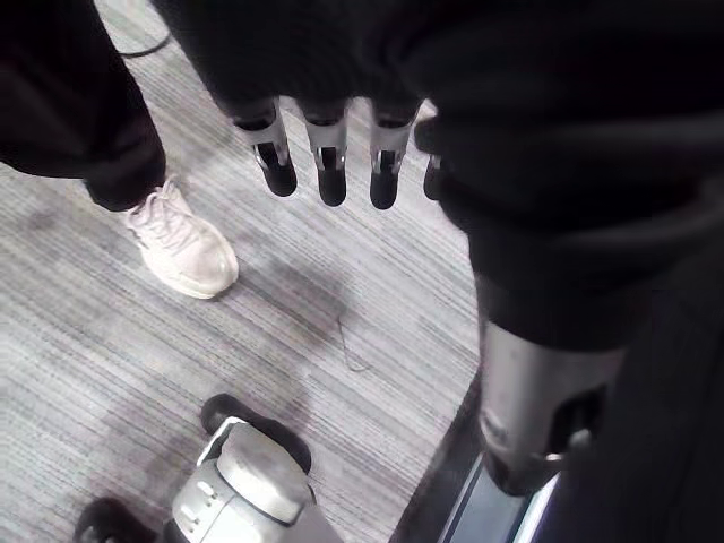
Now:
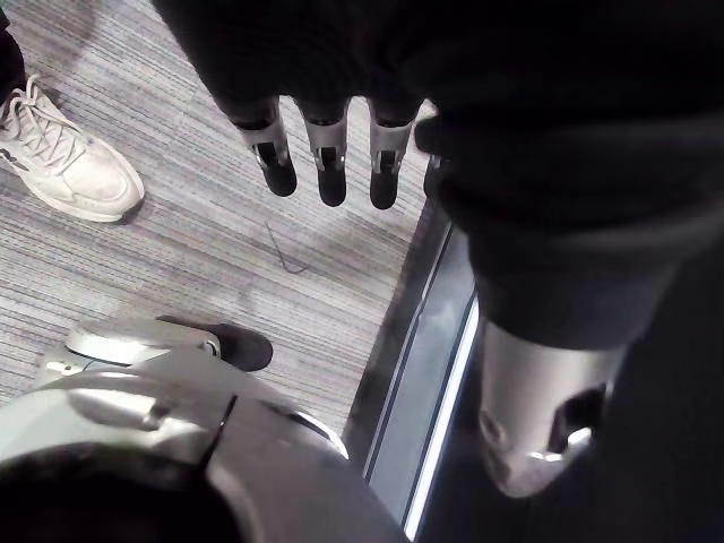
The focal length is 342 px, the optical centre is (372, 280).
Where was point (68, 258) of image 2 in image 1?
[160, 326]
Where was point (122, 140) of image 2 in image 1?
[231, 229]
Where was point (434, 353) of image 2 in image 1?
[498, 505]
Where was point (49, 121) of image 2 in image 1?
[175, 212]
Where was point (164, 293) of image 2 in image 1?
[231, 372]
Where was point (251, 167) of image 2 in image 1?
[335, 263]
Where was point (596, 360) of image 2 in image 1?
on the gripper
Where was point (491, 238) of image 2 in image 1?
on the gripper
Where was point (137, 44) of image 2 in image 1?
hidden
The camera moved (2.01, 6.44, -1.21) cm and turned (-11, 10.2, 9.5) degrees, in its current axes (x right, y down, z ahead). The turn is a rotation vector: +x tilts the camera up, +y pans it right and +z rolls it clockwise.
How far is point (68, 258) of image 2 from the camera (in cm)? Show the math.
Match in image 1: (160, 326)
Lens distortion: small
Corrected for the turn = (160, 326) rotated by (11, -10.2, -9.5) degrees = (76, 306)
Shift in y = 306 - 258 = 48 px
Pixels from centre = 306 - 280 = 26 px
Depth = (focal length * move down - pixels from centre * move ahead) / shift = (342 * 6.44 - 26 * (-1.21)) / 48 = (2202.48 - (-31.46)) / 48 = 2233.94 / 48 = 46.5 cm
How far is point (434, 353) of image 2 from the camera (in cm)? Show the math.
Match in image 1: (498, 505)
Lens distortion: small
Corrected for the turn = (498, 505) rotated by (11, -10.2, -9.5) degrees = (450, 397)
Shift in y = 397 - 353 = 44 px
Pixels from centre = 397 - 280 = 117 px
Depth = (focal length * move down - pixels from centre * move ahead) / shift = (342 * 6.44 - 117 * (-1.21)) / 44 = (2202.48 - (-141.57)) / 44 = 2344.05 / 44 = 53.3 cm
